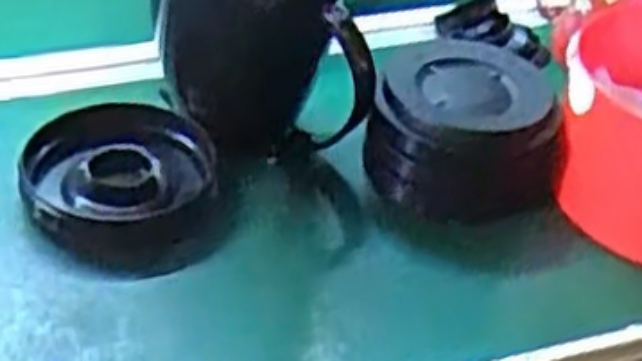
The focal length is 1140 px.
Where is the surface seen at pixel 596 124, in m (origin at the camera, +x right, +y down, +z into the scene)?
(0.172, -0.035, 0.719)

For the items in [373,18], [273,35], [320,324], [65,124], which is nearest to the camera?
[320,324]

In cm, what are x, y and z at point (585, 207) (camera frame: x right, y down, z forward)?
(16.8, 1.7, 73.2)

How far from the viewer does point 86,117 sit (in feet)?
2.447

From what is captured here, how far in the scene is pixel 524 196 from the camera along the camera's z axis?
2.462ft

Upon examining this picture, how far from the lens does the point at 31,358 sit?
0.613 meters

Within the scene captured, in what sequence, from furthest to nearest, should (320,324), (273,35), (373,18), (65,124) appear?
(373,18), (273,35), (65,124), (320,324)

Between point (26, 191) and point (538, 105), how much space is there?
0.327 meters

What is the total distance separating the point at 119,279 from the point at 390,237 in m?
0.179

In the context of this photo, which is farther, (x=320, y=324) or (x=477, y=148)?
(x=477, y=148)

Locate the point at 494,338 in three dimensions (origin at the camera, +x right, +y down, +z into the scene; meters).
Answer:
(0.100, 0.091, 0.667)

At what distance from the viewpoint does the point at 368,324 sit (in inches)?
26.19

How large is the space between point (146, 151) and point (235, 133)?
0.155m

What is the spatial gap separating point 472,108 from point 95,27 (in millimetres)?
475

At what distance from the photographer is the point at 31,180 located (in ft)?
2.340

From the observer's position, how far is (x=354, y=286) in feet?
2.270

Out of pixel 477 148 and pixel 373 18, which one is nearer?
pixel 477 148

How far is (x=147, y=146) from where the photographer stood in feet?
2.433

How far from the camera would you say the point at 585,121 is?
72.1 cm

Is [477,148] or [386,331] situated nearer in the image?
[386,331]

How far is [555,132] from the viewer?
727 millimetres

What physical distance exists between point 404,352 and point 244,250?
115mm

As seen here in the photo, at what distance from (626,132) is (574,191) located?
52 millimetres
